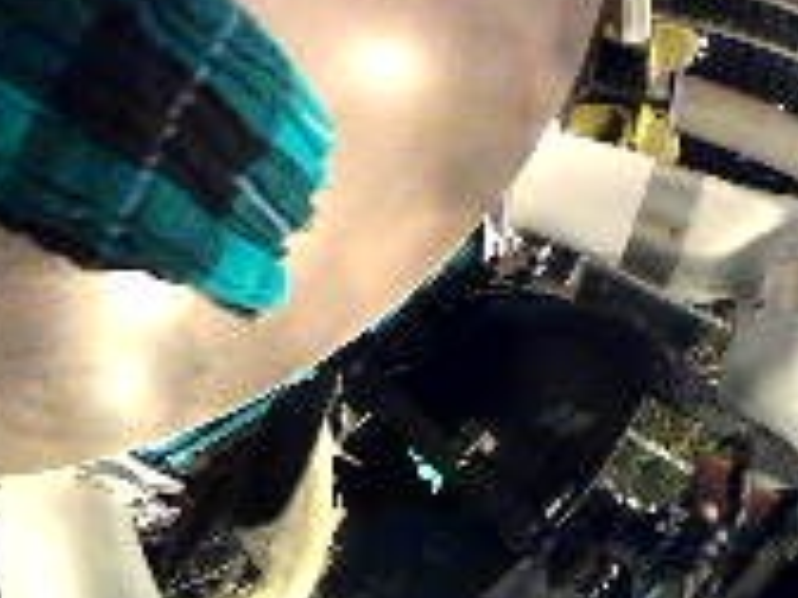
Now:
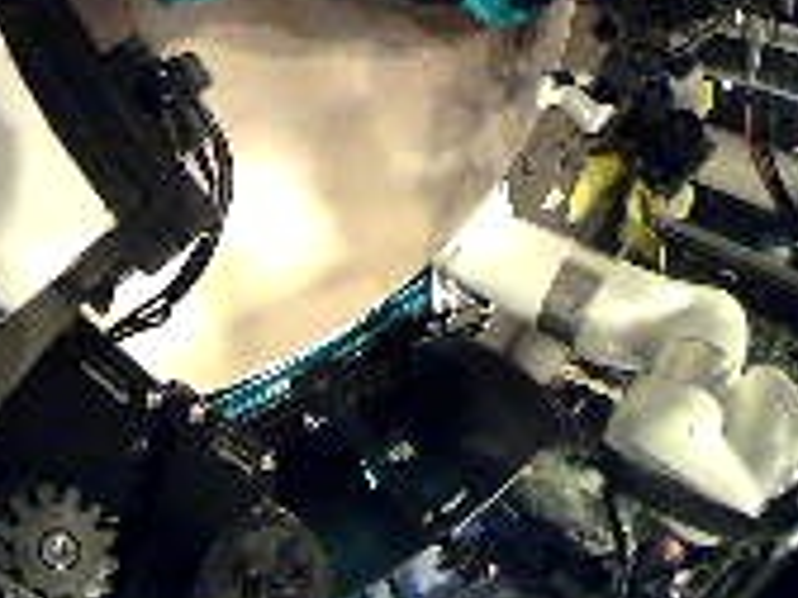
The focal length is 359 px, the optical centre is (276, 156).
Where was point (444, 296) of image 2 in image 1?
[495, 240]
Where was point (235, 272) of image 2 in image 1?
hidden
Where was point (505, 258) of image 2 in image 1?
[579, 183]
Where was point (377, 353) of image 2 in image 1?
[415, 321]
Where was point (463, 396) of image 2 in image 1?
[529, 361]
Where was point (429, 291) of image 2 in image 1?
[478, 236]
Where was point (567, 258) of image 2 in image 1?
[652, 180]
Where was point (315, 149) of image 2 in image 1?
out of view
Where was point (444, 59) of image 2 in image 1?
out of view
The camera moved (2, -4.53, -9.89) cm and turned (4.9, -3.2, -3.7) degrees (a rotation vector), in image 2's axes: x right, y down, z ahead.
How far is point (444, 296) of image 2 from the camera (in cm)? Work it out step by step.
Match in image 1: (495, 240)
Lens distortion: too large to triangulate
Depth: about 37.6 cm
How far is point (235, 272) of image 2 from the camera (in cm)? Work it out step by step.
Match in image 1: hidden, so can't triangulate
Depth: about 19.0 cm
